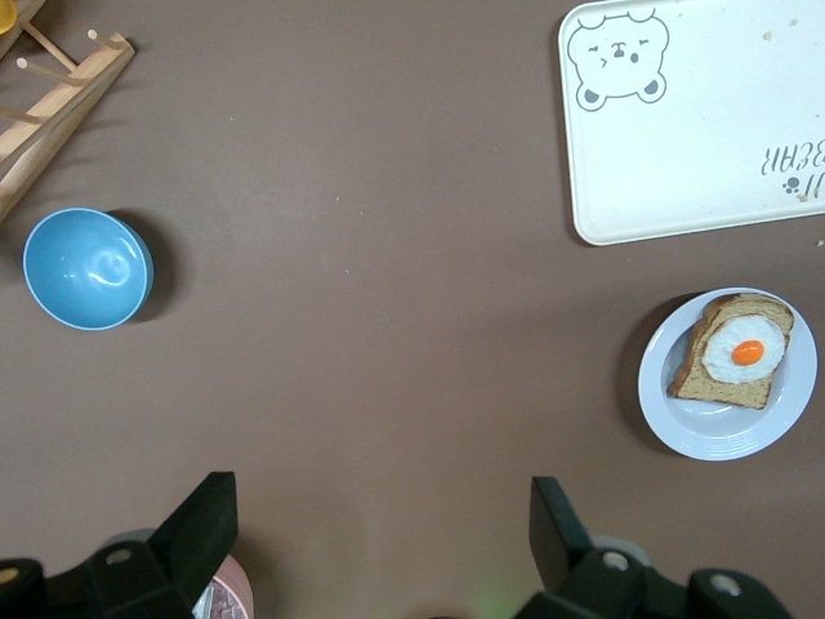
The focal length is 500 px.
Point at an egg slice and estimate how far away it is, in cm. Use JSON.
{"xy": [745, 348], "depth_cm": 57.7}
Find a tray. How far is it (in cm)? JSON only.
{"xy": [694, 102], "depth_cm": 57.6}
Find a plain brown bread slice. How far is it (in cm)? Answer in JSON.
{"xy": [691, 383], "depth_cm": 59.3}
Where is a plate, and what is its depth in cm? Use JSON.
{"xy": [705, 431], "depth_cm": 62.7}
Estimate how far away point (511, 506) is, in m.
0.665
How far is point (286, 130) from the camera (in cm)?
57.3
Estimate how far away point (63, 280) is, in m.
0.576
